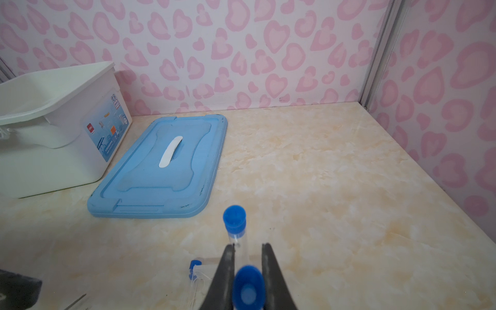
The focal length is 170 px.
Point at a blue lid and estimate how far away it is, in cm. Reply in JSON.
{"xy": [235, 214], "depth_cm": 12.1}
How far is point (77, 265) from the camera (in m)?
0.27
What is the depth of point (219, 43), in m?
0.52
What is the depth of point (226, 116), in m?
0.57
